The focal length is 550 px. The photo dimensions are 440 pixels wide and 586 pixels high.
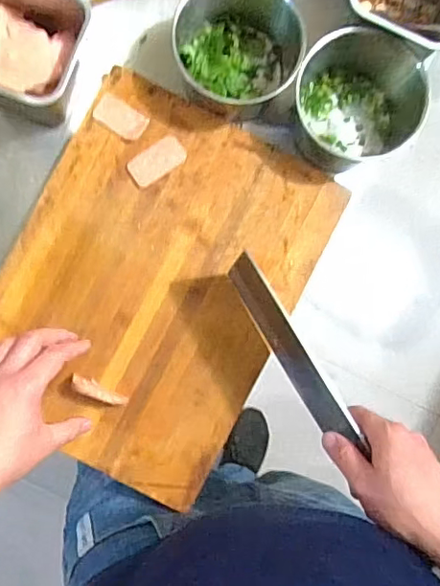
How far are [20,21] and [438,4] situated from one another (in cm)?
44.3

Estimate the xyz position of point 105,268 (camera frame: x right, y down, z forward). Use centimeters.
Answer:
(-12.5, -2.6, 59.6)

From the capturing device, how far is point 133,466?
1.910 ft

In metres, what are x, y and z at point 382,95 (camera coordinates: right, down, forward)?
(0.181, -0.220, 0.642)

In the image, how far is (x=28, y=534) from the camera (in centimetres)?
138.8

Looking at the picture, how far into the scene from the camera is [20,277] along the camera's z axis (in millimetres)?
590

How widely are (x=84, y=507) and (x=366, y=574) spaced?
0.349 m

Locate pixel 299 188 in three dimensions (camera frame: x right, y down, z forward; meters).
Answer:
(0.086, -0.114, 0.619)

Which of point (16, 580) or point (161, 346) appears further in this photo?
point (16, 580)

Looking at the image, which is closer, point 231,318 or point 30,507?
point 231,318

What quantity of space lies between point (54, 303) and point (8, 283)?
0.054 m

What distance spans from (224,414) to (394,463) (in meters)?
0.203

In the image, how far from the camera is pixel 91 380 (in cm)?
58.3

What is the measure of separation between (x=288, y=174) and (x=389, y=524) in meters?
0.368

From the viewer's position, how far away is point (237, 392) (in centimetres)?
60.2

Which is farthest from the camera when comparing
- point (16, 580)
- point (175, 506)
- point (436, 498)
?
point (16, 580)

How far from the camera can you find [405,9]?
2.169ft

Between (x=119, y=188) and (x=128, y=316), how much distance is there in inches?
5.51

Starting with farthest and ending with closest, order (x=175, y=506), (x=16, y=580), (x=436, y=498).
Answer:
1. (x=16, y=580)
2. (x=175, y=506)
3. (x=436, y=498)

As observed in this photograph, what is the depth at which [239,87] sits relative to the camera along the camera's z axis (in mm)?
626

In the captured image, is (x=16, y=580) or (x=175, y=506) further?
(x=16, y=580)

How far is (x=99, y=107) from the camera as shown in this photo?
0.606 m

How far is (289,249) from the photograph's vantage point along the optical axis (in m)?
0.614
